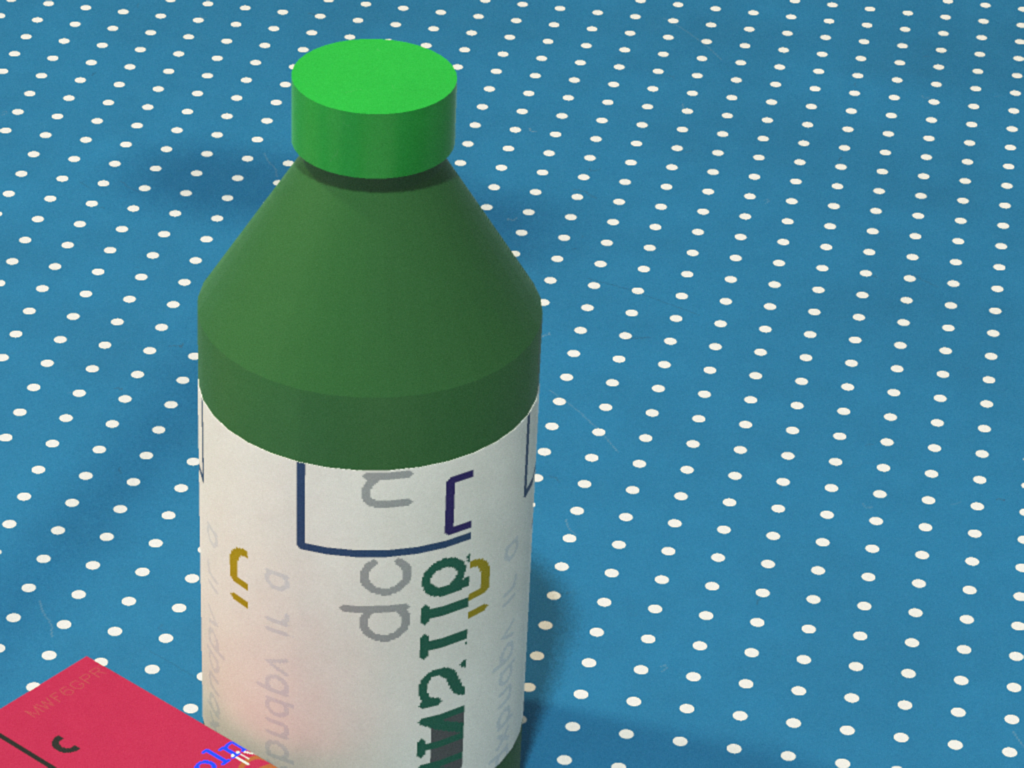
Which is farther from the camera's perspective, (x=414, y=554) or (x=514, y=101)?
(x=514, y=101)

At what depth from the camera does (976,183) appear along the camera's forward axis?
2.973ft

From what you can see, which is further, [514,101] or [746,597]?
[514,101]

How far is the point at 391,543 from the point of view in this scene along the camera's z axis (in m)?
0.613

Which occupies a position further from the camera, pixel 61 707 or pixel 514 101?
pixel 514 101

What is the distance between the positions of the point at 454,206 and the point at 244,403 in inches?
2.08

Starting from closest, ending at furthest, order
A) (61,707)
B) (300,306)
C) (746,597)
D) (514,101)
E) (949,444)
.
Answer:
(300,306), (61,707), (746,597), (949,444), (514,101)

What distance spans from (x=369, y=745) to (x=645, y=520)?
0.465ft

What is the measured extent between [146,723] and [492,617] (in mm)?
73

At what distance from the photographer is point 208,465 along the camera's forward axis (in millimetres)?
627

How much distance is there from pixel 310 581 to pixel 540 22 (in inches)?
15.43

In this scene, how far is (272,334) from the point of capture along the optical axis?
600 millimetres

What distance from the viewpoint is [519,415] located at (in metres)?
0.619

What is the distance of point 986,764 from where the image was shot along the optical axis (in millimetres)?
690

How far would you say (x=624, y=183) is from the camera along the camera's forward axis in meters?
0.898

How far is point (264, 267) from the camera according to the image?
0.604 meters

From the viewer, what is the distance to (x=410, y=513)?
611 millimetres

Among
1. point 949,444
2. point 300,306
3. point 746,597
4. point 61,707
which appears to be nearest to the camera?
point 300,306

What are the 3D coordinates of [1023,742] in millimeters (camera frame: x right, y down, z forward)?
(108, 76, 697)

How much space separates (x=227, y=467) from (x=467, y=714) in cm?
7.1

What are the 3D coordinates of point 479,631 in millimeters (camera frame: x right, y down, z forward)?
(-6, 48, 635)

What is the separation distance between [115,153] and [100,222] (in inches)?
1.51

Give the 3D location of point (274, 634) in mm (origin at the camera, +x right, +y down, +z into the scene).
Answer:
(-45, 48, 629)
